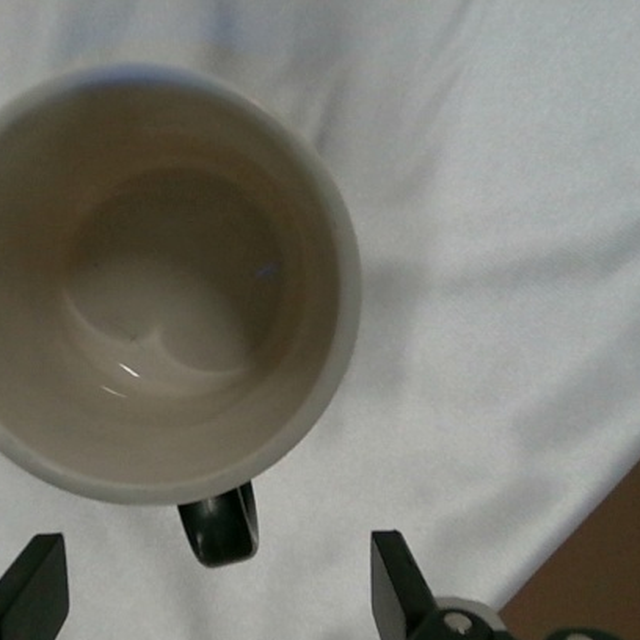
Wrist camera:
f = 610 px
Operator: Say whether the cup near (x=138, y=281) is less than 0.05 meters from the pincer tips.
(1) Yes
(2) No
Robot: (2)
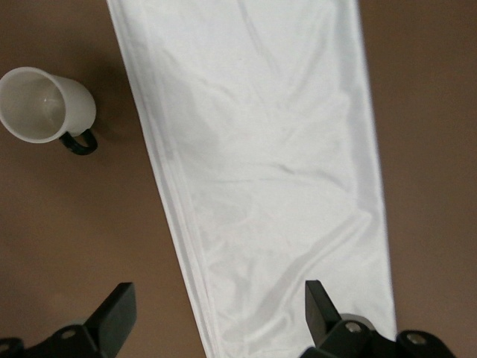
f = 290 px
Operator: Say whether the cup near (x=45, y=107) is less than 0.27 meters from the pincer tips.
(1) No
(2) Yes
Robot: (1)
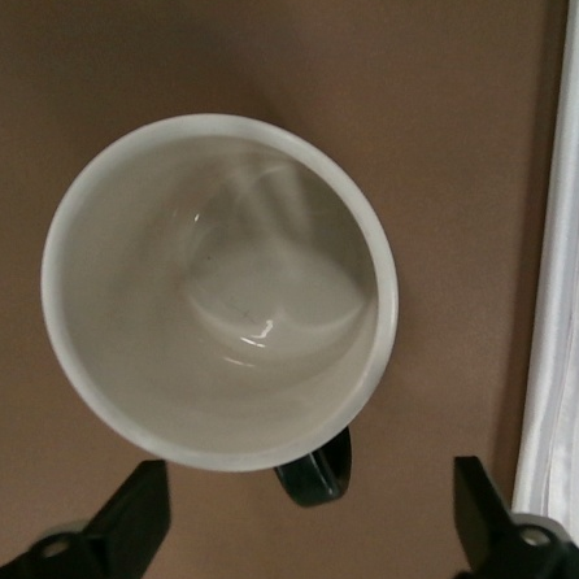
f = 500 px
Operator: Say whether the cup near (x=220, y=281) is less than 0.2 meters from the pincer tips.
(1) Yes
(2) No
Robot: (1)
